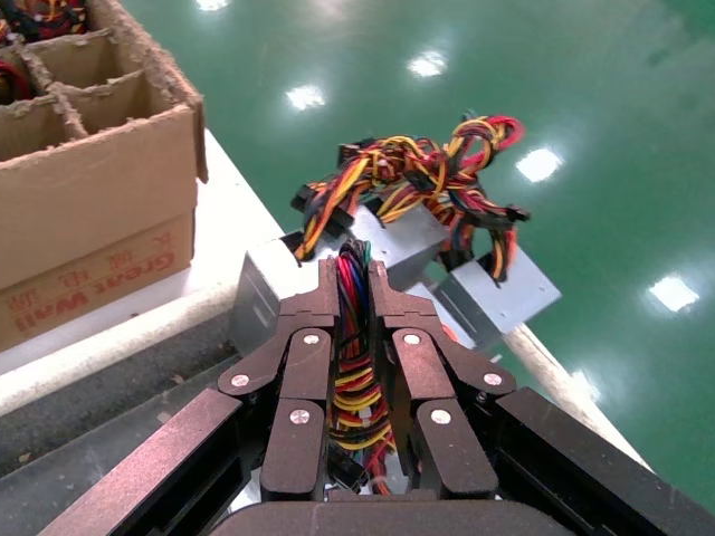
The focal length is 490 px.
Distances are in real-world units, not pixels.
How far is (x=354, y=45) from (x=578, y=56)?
4.244 ft

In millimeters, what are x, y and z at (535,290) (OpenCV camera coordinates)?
(144, 19, 408)

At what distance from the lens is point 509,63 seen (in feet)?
8.435

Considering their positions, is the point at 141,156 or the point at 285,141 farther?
the point at 285,141

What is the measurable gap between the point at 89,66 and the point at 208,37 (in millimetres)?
1787

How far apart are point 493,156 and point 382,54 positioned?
7.106 feet

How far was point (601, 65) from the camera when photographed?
2773 millimetres

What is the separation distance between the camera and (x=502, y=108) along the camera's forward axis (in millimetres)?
2349

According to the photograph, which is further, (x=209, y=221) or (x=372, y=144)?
(x=209, y=221)

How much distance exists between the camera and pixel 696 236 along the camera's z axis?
7.114 feet

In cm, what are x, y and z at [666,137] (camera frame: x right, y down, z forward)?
(152.6, -64.6, 253.3)

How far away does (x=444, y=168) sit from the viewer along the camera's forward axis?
1.264 feet

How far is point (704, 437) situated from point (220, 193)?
5.627 feet

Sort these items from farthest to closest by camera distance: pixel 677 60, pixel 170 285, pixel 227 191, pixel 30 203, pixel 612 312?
1. pixel 677 60
2. pixel 612 312
3. pixel 227 191
4. pixel 170 285
5. pixel 30 203

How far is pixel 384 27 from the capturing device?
2.501 metres

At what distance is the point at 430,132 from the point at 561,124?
0.682 m

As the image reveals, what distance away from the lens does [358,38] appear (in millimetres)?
2382

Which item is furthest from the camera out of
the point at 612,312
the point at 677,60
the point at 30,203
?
the point at 677,60

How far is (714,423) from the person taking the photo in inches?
65.52

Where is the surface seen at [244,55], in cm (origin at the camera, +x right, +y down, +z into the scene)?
(-49.4, -92.3, 208.3)

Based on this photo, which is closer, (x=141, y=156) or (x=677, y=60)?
(x=141, y=156)

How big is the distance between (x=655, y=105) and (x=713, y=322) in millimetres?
1325

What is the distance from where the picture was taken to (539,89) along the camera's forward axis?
8.173 feet
